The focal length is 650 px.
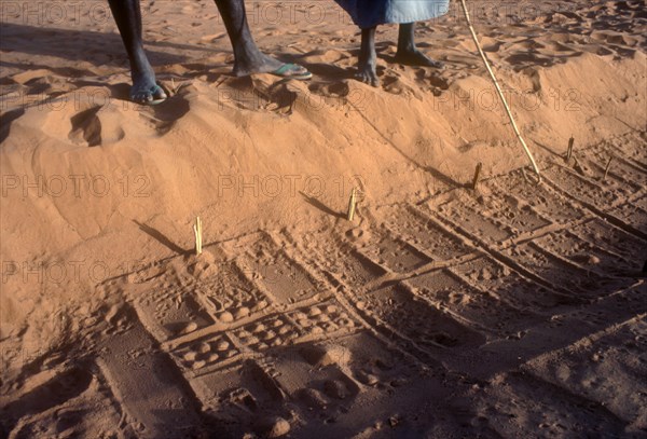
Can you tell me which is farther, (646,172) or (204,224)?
(646,172)

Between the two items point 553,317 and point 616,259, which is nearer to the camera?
point 553,317

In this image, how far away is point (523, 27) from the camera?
21.1 ft

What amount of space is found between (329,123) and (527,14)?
4248mm

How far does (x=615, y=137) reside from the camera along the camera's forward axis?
4.64 metres

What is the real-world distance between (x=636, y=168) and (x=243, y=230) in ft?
8.86

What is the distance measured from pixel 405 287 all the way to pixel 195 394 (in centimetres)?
114

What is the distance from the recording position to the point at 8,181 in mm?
3035

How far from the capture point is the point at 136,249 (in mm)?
3146

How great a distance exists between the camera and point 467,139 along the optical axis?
418 cm

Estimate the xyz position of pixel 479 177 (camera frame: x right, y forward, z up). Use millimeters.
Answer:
(953, 3965, 257)

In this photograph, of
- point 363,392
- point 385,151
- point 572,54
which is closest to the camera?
point 363,392

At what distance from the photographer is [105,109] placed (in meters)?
3.39

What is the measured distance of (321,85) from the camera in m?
4.07

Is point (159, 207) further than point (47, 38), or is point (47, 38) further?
point (47, 38)

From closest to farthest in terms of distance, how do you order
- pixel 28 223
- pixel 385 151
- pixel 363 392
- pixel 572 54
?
pixel 363 392
pixel 28 223
pixel 385 151
pixel 572 54

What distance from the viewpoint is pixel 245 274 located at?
122 inches

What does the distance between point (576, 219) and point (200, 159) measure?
2.15 m

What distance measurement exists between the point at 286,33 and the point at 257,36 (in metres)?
0.31

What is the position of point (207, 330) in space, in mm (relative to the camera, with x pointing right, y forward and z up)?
(-494, 2762, -473)

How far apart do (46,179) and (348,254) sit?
152 centimetres

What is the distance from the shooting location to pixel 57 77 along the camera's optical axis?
14.4ft

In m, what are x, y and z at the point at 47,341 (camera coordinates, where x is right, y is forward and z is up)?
(-1.17, 2.75, -0.52)
